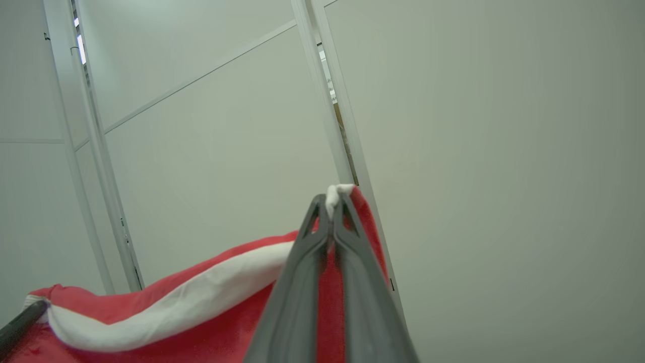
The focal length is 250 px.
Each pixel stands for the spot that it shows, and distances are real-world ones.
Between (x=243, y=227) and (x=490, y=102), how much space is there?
0.773 metres

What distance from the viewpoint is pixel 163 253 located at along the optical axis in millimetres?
974

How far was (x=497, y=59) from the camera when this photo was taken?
55.0 centimetres

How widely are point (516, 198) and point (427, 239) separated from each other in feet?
0.713

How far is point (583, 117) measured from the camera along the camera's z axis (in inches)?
19.55

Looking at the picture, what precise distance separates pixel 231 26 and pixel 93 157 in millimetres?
770

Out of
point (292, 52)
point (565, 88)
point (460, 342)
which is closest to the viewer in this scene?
point (565, 88)

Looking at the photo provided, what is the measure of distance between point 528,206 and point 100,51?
5.101 ft

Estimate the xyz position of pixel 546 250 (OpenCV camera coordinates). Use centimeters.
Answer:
(49.6, 15.6, 53.0)

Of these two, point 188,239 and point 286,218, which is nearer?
point 286,218

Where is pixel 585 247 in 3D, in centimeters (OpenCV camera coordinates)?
(56.3, 14.4, 50.3)

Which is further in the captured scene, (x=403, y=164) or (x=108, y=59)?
(x=108, y=59)

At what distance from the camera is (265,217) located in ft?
2.602

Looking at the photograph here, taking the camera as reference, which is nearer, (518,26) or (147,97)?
(518,26)

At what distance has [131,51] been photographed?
921mm

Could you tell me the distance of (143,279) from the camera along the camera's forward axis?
1022 mm

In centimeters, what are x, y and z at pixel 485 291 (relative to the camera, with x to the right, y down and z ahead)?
(38.7, 26.5, 57.8)

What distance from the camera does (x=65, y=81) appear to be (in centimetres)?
96.8

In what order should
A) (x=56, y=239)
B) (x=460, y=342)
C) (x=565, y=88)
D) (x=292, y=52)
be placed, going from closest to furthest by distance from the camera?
1. (x=565, y=88)
2. (x=460, y=342)
3. (x=292, y=52)
4. (x=56, y=239)

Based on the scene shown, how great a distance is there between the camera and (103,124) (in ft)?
3.318

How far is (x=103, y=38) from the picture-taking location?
0.973 m

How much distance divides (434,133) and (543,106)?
22.6 centimetres

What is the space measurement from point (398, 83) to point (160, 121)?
0.861 m
